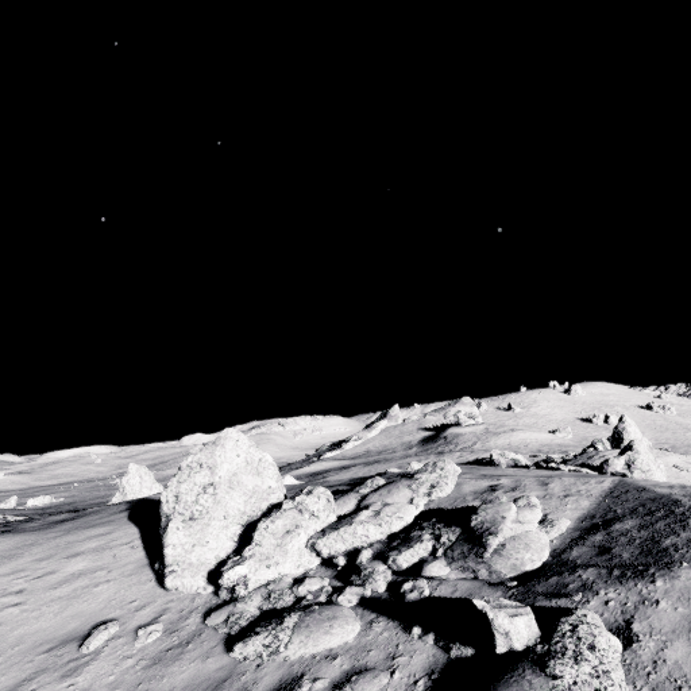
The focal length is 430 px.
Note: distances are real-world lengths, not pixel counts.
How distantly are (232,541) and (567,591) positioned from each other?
702 centimetres

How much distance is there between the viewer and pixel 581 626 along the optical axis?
15.7ft

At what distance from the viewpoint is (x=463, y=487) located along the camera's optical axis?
1109cm

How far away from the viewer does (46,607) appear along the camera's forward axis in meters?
9.52

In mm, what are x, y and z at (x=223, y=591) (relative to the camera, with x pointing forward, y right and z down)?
(8336, -2436, 4973)

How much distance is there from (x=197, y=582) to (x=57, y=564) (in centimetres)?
574

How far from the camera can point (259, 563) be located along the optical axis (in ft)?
28.1

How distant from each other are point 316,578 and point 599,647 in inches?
191

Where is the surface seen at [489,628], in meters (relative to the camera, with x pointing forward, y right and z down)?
(4.99, 1.71, 3.41)

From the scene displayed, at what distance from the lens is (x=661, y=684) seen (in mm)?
4138

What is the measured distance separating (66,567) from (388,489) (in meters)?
9.02

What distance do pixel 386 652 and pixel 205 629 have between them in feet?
12.3

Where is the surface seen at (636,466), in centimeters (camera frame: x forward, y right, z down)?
(2197, 1492, 639)

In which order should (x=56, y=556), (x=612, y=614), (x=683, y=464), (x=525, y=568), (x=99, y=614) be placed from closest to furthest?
(x=612, y=614) < (x=525, y=568) < (x=99, y=614) < (x=56, y=556) < (x=683, y=464)

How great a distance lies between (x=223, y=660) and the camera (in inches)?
254

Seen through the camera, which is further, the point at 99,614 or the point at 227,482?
the point at 227,482

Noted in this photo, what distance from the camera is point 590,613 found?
5014mm

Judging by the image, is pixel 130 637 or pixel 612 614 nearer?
pixel 612 614

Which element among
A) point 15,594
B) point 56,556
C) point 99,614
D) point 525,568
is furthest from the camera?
point 56,556

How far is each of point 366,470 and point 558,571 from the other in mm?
61777

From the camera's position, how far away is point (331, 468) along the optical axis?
75410 mm

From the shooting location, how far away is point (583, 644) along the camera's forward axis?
4.57 metres
